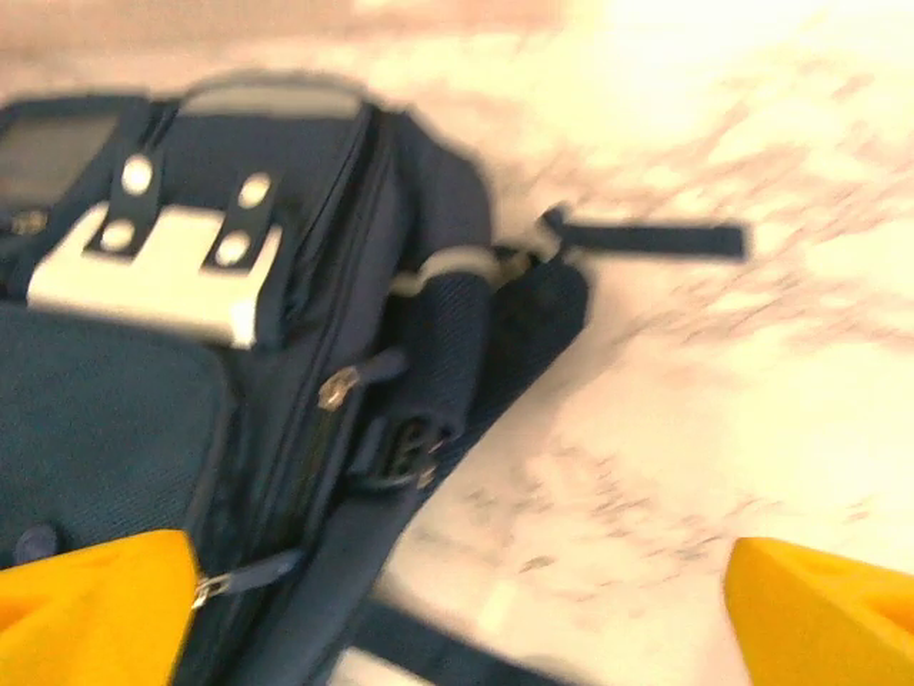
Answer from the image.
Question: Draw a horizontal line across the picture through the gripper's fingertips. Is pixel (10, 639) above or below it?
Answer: Below.

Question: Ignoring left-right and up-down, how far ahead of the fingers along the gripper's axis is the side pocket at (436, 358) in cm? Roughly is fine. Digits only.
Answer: 16

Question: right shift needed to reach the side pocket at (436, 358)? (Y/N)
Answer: N.

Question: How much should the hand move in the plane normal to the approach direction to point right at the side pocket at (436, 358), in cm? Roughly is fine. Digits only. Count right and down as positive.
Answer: (-1, 4)

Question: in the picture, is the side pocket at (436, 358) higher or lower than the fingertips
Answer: Higher.

